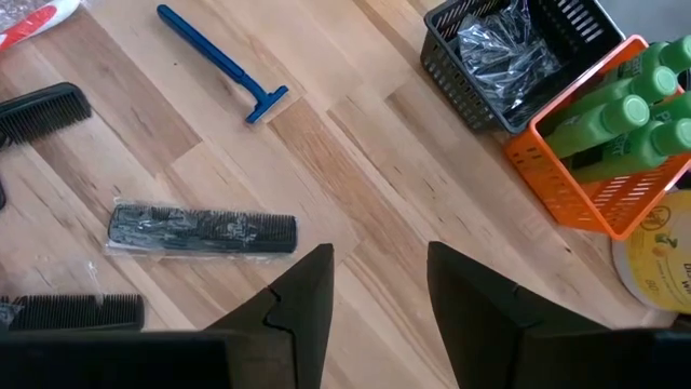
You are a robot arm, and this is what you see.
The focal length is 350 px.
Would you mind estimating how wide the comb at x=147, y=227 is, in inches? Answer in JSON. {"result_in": 1.1}
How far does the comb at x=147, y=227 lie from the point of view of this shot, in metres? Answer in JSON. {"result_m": 0.238}
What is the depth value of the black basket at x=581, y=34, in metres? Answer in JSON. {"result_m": 0.313}
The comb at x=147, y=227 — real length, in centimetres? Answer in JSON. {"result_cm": 12.5}
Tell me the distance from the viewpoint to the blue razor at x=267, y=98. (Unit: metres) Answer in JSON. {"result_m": 0.267}
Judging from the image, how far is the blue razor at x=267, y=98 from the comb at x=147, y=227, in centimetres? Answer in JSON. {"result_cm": 12.6}
